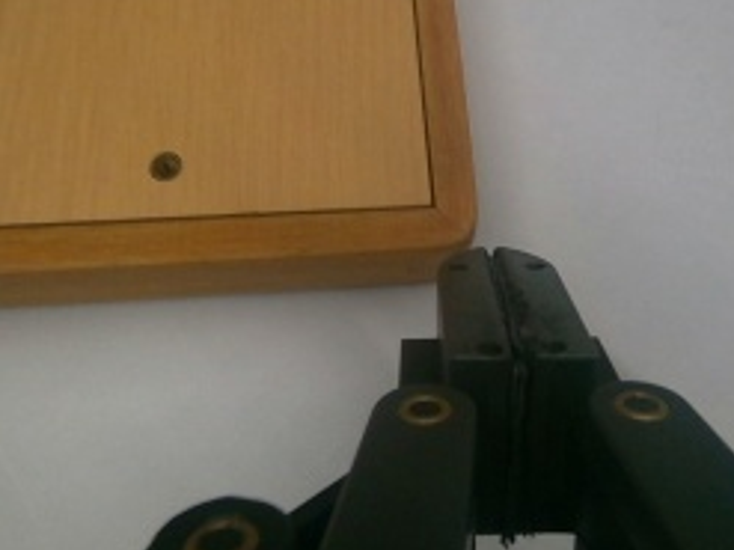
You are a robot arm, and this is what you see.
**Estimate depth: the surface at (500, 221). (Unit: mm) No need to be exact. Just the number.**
151

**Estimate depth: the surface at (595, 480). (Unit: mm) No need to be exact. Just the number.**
67

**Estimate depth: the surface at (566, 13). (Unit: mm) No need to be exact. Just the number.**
170

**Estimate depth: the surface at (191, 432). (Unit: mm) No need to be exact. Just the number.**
136

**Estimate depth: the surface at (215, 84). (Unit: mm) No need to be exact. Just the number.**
138

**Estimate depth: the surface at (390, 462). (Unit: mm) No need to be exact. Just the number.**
62

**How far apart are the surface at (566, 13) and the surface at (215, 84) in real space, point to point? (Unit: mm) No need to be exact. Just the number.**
98

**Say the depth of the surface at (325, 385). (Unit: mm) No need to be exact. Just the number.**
139

